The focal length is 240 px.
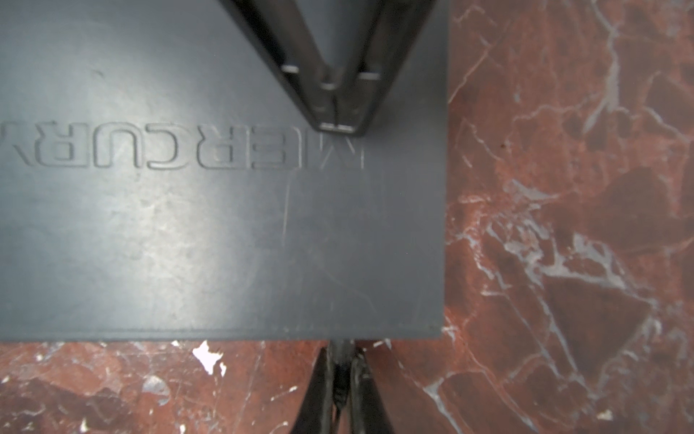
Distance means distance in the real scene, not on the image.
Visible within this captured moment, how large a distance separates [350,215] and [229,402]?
8.7 centimetres

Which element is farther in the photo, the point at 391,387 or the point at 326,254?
the point at 391,387

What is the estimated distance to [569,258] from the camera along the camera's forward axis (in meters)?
0.099

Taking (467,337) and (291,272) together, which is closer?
(291,272)

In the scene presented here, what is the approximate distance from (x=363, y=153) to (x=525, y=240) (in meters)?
0.077

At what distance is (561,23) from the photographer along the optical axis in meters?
0.095

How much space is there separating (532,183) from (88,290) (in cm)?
15.9

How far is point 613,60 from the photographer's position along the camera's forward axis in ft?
0.317

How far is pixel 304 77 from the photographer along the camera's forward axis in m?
0.055

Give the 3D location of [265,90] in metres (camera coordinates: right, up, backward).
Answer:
(-0.022, 0.037, -0.075)

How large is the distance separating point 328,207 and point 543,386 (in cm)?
11.5

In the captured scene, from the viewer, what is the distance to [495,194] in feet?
0.320

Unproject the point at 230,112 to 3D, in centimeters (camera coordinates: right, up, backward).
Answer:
(-3.3, 3.0, -7.5)

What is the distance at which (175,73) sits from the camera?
74mm

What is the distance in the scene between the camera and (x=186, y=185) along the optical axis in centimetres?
7.4

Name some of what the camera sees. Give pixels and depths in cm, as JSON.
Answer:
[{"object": "thin black plug", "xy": [340, 379], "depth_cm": 8.6}]

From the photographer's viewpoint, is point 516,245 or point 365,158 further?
point 516,245

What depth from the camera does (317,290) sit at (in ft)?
0.240
